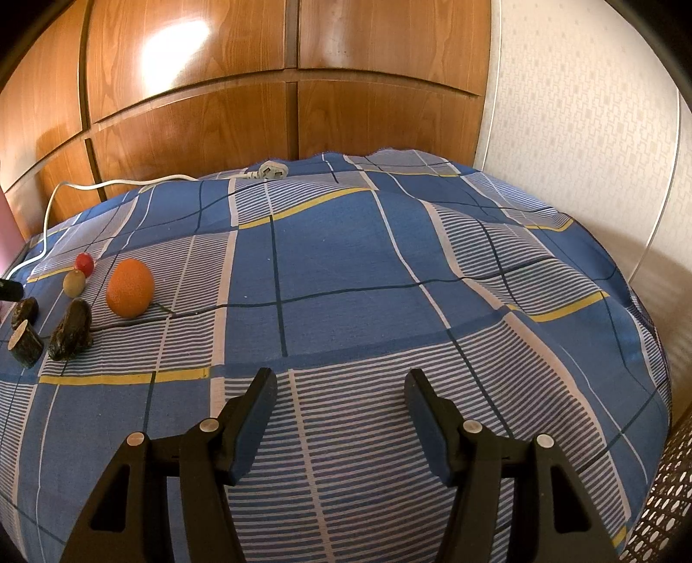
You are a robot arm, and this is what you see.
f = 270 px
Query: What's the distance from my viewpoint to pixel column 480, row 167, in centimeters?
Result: Close to 46.7 cm.
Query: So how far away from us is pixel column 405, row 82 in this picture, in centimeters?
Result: Depth: 34.1 cm.
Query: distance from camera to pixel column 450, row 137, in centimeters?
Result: Roughly 43.0 cm.
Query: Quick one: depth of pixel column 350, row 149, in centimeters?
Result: 41.9 cm from the camera.
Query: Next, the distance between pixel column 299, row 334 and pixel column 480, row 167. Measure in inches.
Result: The distance is about 21.8 in.
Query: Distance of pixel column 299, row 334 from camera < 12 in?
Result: yes
